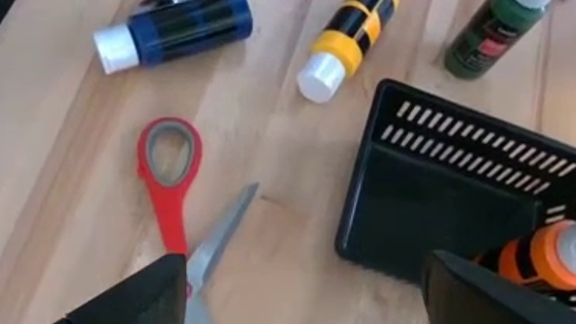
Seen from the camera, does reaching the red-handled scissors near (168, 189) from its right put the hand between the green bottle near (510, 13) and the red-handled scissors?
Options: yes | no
yes

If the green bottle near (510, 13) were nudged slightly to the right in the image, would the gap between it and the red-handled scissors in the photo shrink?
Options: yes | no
no

